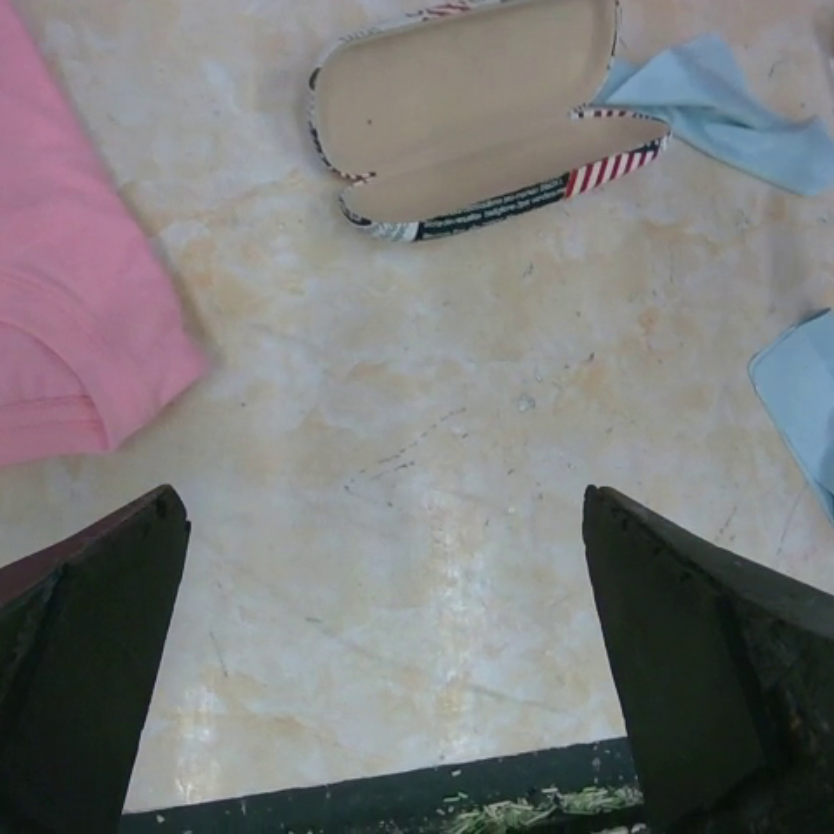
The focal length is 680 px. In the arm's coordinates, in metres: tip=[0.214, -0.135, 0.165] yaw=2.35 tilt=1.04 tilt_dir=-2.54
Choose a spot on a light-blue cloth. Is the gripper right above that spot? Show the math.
Light-blue cloth: at (694, 86)
Spot straight below the gripper: (289, 510)
Error right in the picture ≈ 0.199 m
Error up in the picture ≈ 0.214 m
Picture right, in the arm's axes = (cos(yaw), sin(yaw)) = (cos(2.35), sin(2.35)) = (-0.703, 0.711)
Picture up, in the arm's axes = (-sin(yaw), cos(yaw)) = (-0.711, -0.703)
Move = error right × picture right + error up × picture up = 0.199 × (-0.703, 0.711) + 0.214 × (-0.711, -0.703) = (-0.292, -0.009) m
New position = tip + move = (0.214, -0.135) + (-0.292, -0.009) = (-0.078, -0.144) m
Length of the move = √((-0.292)² + (-0.009)²) = 0.292 m
Lined up (within 0.02 m)? 0.292 ≥ 0.02, so no
